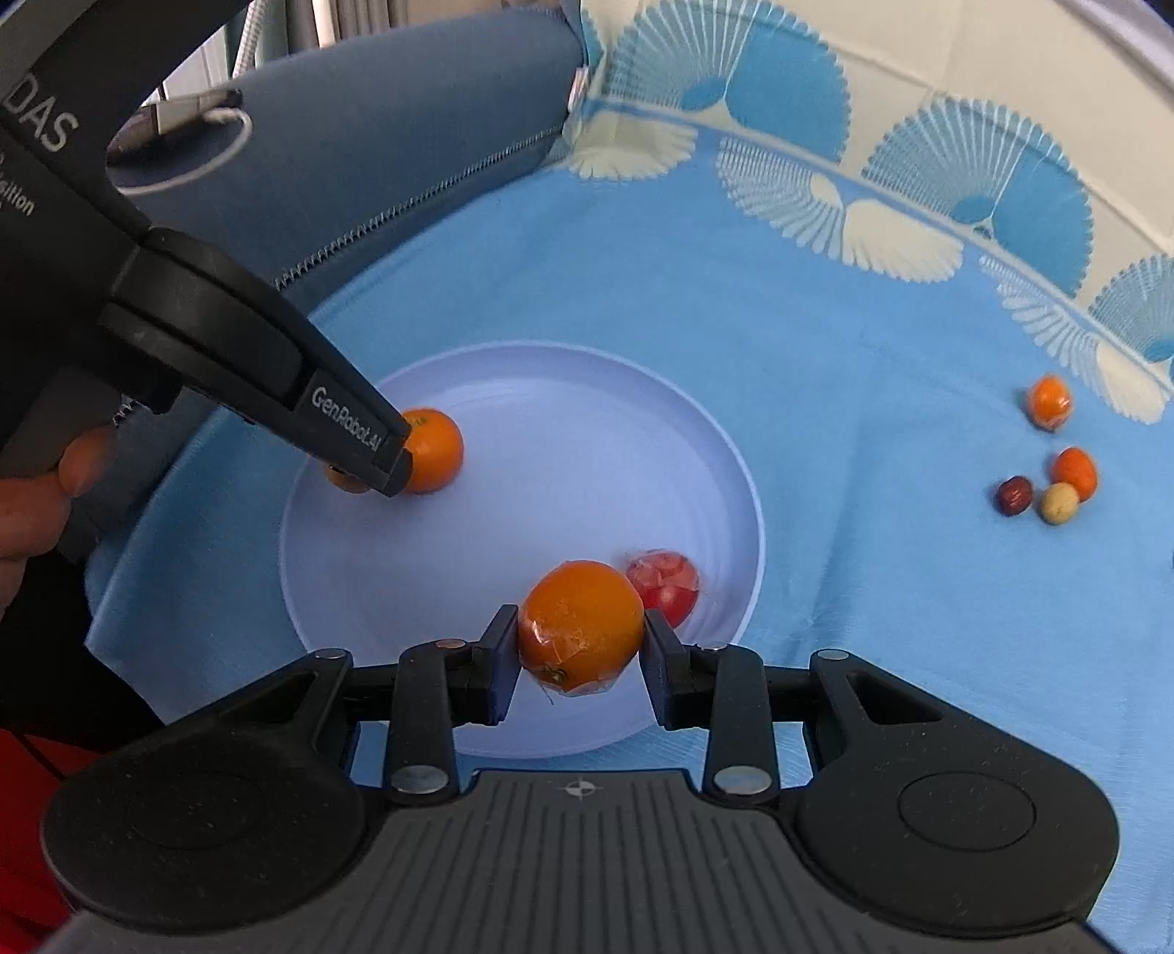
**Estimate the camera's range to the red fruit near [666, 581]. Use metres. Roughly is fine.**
0.20m or so.

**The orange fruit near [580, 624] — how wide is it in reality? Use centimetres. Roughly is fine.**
3cm wide.

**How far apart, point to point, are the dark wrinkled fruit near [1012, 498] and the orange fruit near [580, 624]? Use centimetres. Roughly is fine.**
roughly 28cm

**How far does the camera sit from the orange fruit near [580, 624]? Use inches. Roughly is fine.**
It's about 5in away.

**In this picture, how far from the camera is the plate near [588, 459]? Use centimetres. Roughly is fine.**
Approximately 25cm.

